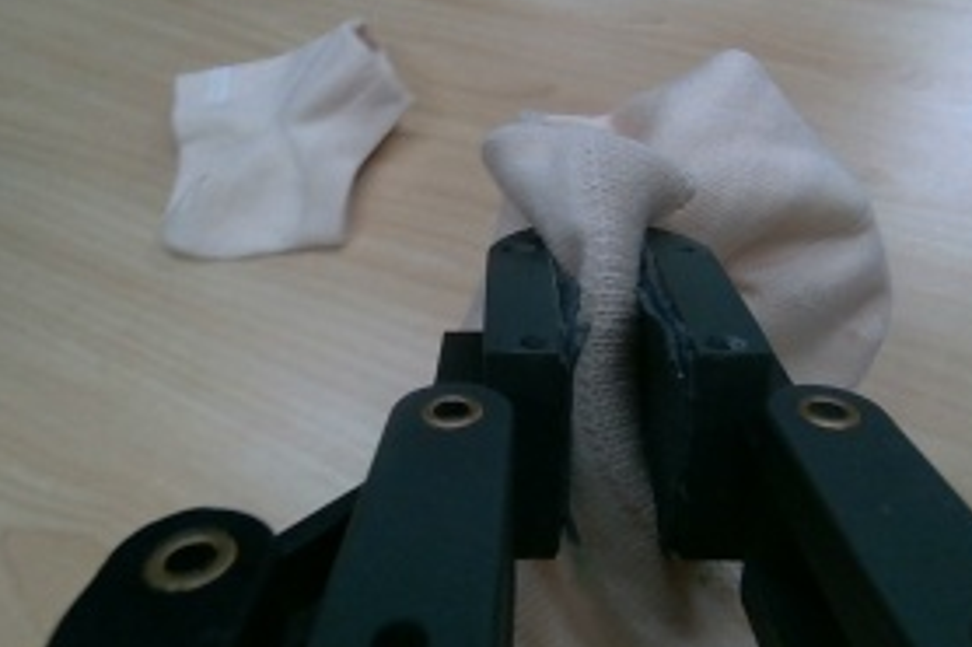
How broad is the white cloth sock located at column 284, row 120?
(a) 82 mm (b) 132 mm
(a) 82 mm
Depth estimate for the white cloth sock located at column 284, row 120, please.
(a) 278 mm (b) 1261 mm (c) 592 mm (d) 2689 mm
(a) 278 mm
